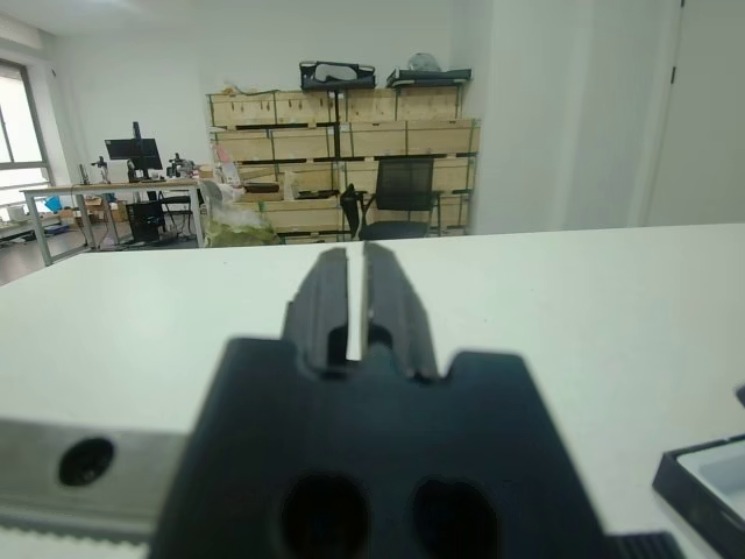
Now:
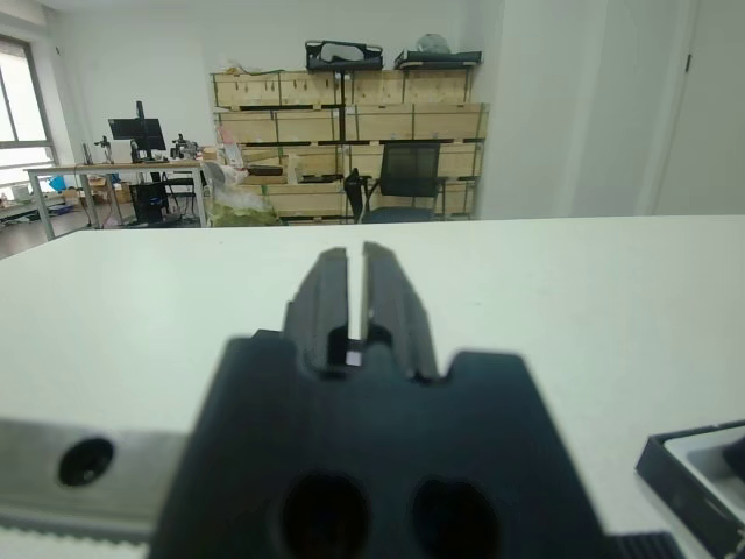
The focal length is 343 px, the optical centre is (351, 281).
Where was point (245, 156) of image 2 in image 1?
[241, 174]
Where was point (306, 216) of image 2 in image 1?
[303, 231]
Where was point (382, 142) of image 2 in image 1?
[376, 158]
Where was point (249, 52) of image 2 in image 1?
[244, 74]
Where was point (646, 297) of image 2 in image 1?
[648, 310]
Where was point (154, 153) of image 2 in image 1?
[150, 172]
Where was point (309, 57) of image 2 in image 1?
[303, 77]
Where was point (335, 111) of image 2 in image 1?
[330, 128]
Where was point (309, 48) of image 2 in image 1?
[303, 68]
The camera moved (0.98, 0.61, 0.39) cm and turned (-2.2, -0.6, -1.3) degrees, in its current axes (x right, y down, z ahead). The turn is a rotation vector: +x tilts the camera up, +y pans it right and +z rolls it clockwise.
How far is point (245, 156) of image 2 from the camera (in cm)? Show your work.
Match in image 1: (241, 174)
Lens distortion: small
Without the rotation = (241, 174) rotated by (2.2, 0.6, 1.3) degrees = (246, 157)
Disparity in x = 246 - 245 = 1 px, too small to triangulate
Estimated depth ≈ 276.6 cm
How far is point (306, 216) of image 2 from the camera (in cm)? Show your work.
Match in image 1: (303, 231)
Lens distortion: small
Without the rotation = (303, 231) rotated by (2.2, 0.6, 1.3) degrees = (308, 217)
Disparity in x = 308 - 306 = 2 px, too small to triangulate
Estimated depth ≈ 267.1 cm
